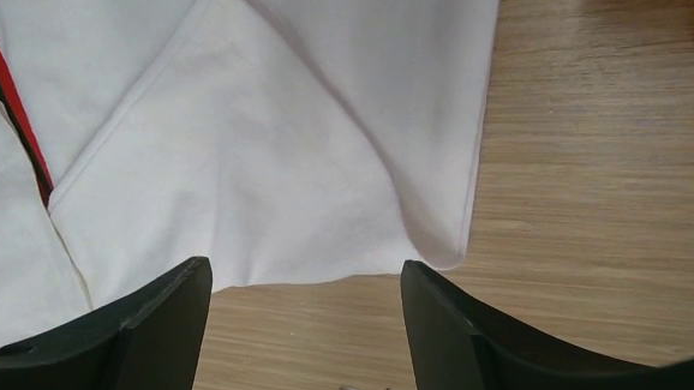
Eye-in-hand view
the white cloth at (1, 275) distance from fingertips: 29.2 cm
